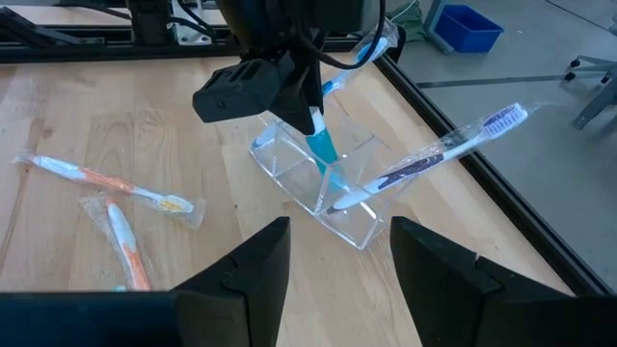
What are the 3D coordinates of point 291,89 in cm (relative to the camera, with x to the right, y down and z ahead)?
(-1.4, -6.7, 24.2)

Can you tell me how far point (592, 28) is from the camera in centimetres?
373.3

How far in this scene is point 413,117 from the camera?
0.47m

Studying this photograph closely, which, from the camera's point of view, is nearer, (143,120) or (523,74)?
(143,120)

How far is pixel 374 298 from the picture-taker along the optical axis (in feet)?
0.90

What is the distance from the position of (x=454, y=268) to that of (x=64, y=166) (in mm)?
376

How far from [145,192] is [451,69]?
106.13 inches

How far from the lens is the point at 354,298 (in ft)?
0.89

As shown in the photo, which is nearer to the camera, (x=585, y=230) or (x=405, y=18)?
(x=585, y=230)

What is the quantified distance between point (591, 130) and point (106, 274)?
2938mm

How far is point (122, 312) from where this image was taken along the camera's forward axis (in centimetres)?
3.5

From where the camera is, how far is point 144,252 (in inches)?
10.73

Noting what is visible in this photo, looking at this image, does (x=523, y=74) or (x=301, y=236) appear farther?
(x=523, y=74)

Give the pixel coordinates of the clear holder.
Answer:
[301, 172]

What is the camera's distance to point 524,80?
2584 mm

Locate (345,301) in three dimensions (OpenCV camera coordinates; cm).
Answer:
(3.1, 10.8, 27.0)

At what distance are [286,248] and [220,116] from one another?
5.44 inches

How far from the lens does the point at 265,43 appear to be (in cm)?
23.2
